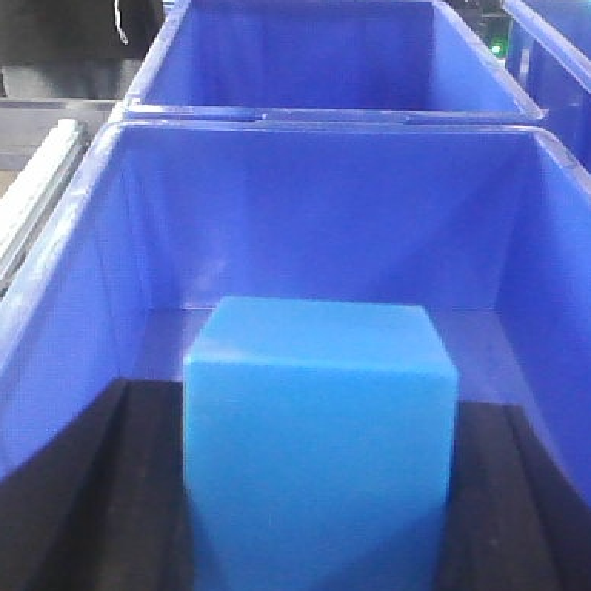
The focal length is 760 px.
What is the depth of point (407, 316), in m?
0.112
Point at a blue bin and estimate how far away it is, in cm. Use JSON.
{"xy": [233, 56], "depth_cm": 100.4}
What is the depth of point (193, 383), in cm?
9.4
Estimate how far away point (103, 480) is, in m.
0.091
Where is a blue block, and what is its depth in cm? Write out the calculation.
Location: (319, 402)
Opposite edges: (185, 446), (450, 459)
Span in the image = √((450 − 185)² + (459 − 446)²) = 265 px
Real span ≈ 3.3 cm
Distance = focal length × real span ÷ span in the image = 760 × 3.3 ÷ 265 = 9.5 cm
